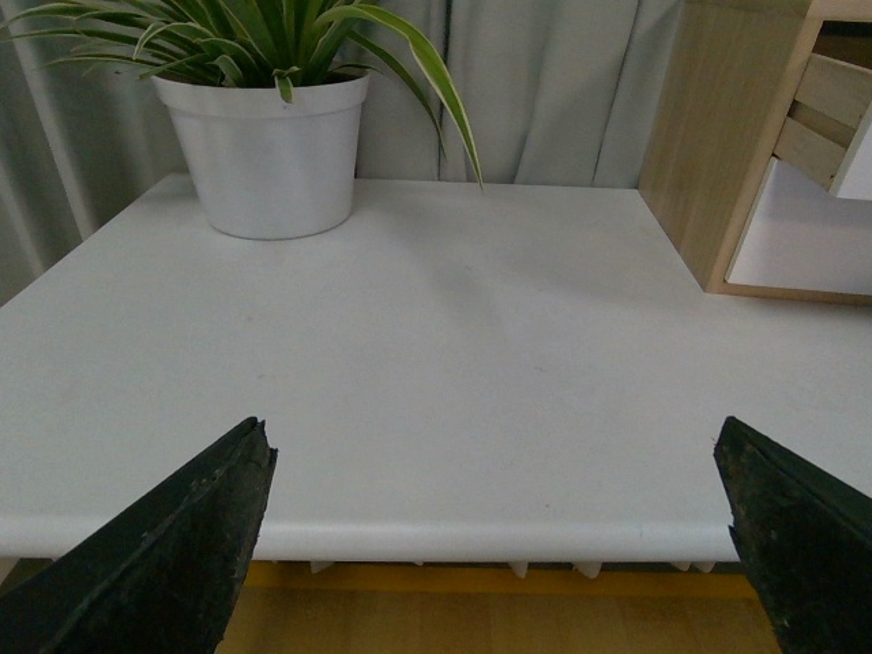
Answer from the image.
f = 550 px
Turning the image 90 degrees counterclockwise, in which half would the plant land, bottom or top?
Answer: Bottom
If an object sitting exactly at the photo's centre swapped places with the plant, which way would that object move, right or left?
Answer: Left
